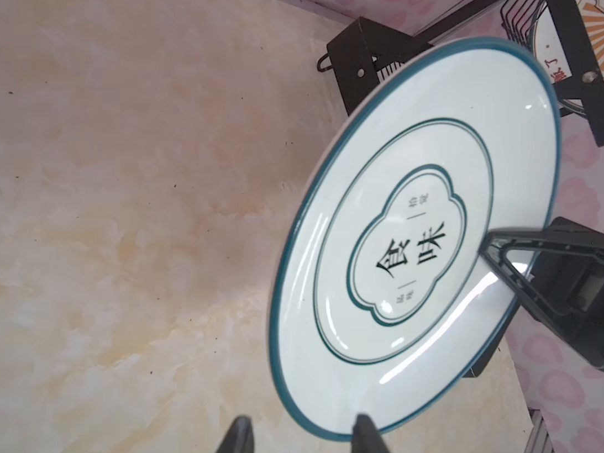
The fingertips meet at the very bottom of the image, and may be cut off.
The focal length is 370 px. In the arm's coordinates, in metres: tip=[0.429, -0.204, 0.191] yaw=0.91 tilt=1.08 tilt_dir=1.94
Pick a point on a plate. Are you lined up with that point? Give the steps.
Plate: pixel (389, 304)
Going straight down, the gripper lands at: (80, 413)
Error right in the picture: about 0.100 m
Error up in the picture: about 0.050 m
Picture right, in the arm's axes = (cos(yaw), sin(yaw)) = (cos(0.91), sin(0.91)) = (0.614, 0.790)
Picture up, in the arm's axes = (-sin(yaw), cos(yaw)) = (-0.790, 0.614)
Move = error right * picture right + error up * picture up = 0.100 * (0.614, 0.790) + 0.050 * (-0.790, 0.614) = (0.022, 0.110) m
Target = tip + move = (0.429, -0.204) + (0.022, 0.110) = (0.451, -0.094) m
Distance to move = sqrt(0.022^2 + 0.110^2) = 0.112 m
Lined up (within 0.02 m)? 0.112 >= 0.02, so no
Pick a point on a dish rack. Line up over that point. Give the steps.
Dish rack: pixel (371, 48)
Going straight down, the gripper lands at: (80, 413)
Error right in the picture: about 0.223 m
Error up in the picture: about 0.360 m
Picture right, in the arm's axes = (cos(yaw), sin(yaw)) = (cos(0.91), sin(0.91)) = (0.614, 0.790)
Picture up, in the arm's axes = (-sin(yaw), cos(yaw)) = (-0.790, 0.614)
Move = error right * picture right + error up * picture up = 0.223 * (0.614, 0.790) + 0.360 * (-0.790, 0.614) = (-0.147, 0.397) m
Target = tip + move = (0.429, -0.204) + (-0.147, 0.397) = (0.282, 0.193) m
Distance to move = sqrt((-0.147)^2 + 0.397^2) = 0.423 m
Lined up to begin with (within 0.02 m)? 0.423 >= 0.02, so no
